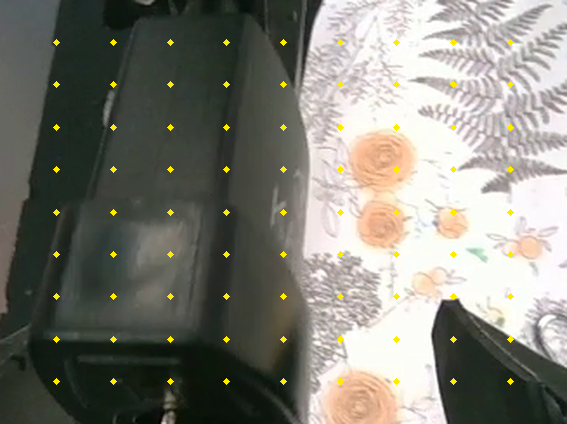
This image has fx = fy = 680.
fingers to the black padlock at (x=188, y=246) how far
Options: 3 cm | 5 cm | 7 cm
7 cm
